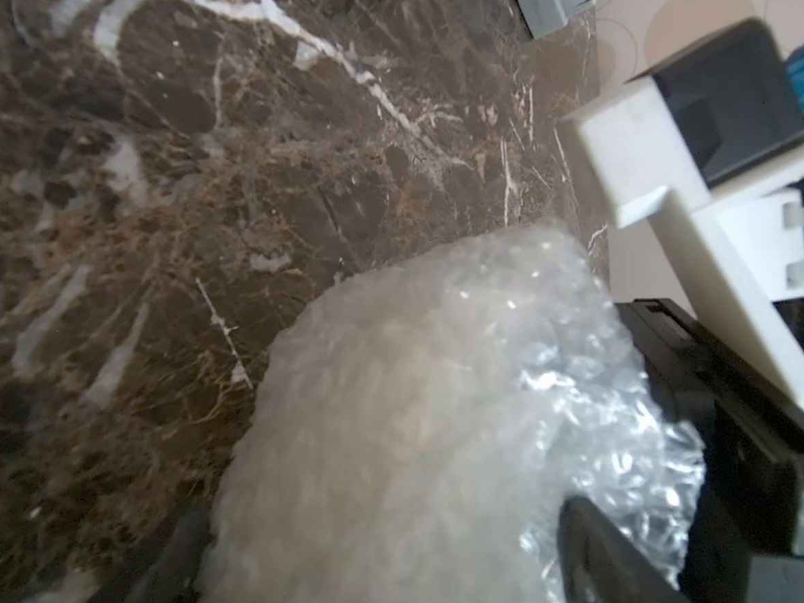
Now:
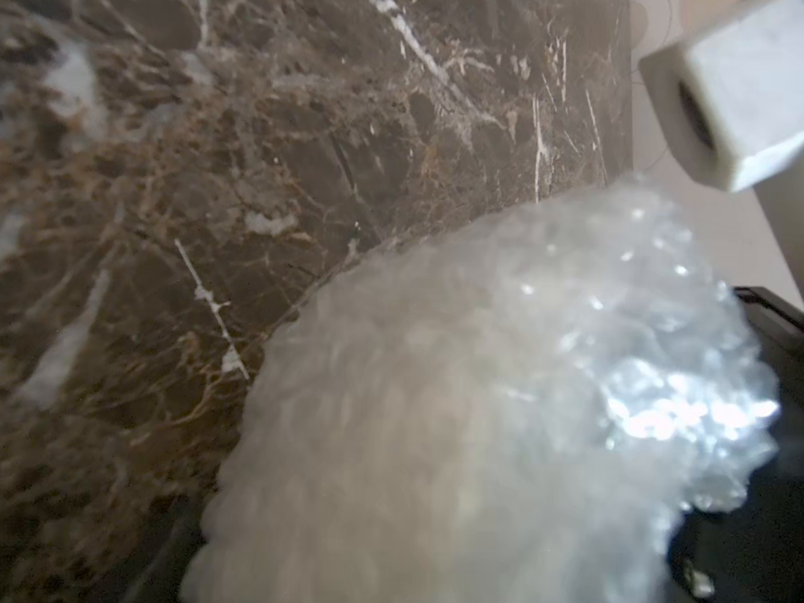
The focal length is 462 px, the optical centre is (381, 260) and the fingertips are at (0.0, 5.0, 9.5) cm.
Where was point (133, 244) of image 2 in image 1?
[165, 283]
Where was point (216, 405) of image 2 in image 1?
[226, 409]
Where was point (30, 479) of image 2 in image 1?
[91, 462]
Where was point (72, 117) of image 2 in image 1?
[123, 190]
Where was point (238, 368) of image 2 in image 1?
[244, 379]
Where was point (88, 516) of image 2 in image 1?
[131, 492]
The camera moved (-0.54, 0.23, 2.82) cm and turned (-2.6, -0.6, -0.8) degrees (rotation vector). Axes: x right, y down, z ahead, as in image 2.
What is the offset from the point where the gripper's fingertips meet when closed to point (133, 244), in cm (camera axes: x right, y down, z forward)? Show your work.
Same point in image 1: (165, 283)
Lens distortion: small
With the camera's turn undone = (165, 283) rotated by (2.6, 0.6, 0.8) degrees = (171, 259)
Disparity in x = 171 - 133 = 38 px
Pixels from centre = 171 - 381 = -210 px
Depth = (focal length * move right - pixels from centre * move ahead) / disparity = (462 * (-0.54) - (-210) * 2.82) / 38 = (-249.48 - (-592.2)) / 38 = 342.72 / 38 = 9.0 cm
Right of the camera = (x - centre x) * depth / focal length = (133 - 381) * 9.0 / 462 = -4.8 cm
Down from the camera = (y - centre y) * depth / focal length = (244 - 260) * 9.0 / 462 = -0.3 cm
From the fingertips = (right, down, depth) - fingertips = (-4.8, -0.3, 9.0) - (0.0, 5.0, 9.5) = (-4.8, -5.3, -0.5) cm
Between the fingers? no
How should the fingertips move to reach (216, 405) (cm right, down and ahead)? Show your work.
Same point in image 1: (226, 409)
Lens distortion: small, but non-square pixels can throw off triangulation
Depth by eye ~ 10.3 cm
Right of the camera ~ -3.7 cm
Down from the camera ~ 3.0 cm
From the fingertips = (right, down, depth) - fingertips = (-3.7, 3.0, 10.3) - (0.0, 5.0, 9.5) = (-3.7, -2.0, 0.8) cm
Between the fingers? no
